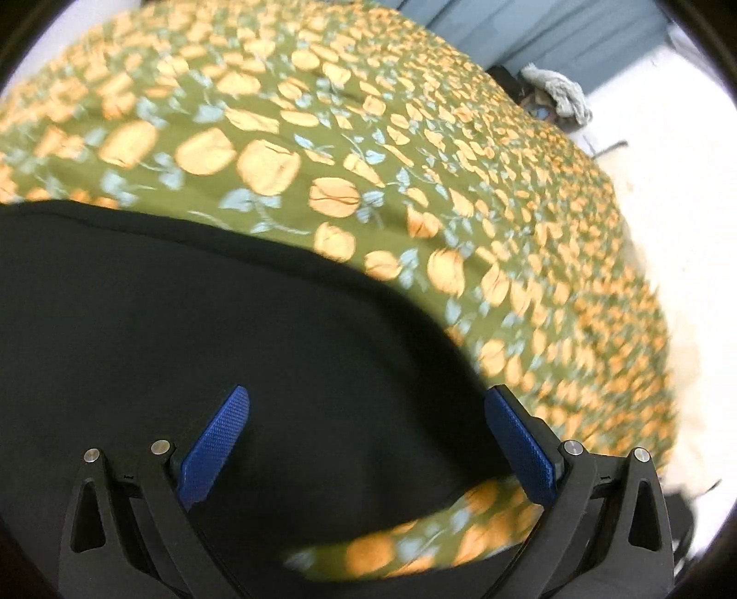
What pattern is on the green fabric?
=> It has a print of yellow-orange flowers with pale blue leaves.
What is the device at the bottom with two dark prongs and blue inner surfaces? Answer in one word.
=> Gripper
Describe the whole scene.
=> A large green cloth with a floral print fills much of the view, with a big plain black item lying over its left side. Two dark jaws with blue inner pads reach in from the bottom. A crumpled greyish-white item sits near the top right, with white surfaces beyond the cloth.
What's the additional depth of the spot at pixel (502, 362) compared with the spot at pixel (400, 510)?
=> My estimate is 126mm.
